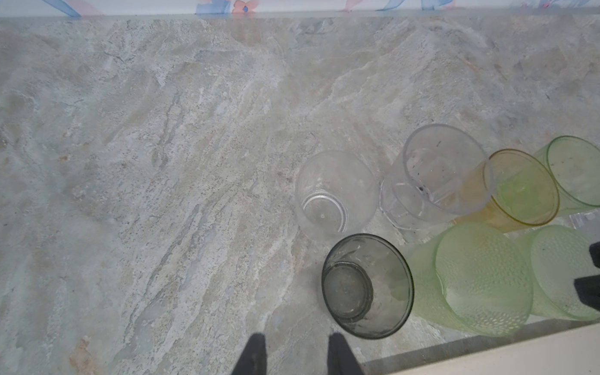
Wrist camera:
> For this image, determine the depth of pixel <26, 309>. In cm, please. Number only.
26.8
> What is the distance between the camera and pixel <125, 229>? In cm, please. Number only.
30.1
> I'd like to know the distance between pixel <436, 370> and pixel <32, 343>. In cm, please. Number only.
36.8
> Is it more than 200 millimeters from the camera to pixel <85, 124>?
Yes
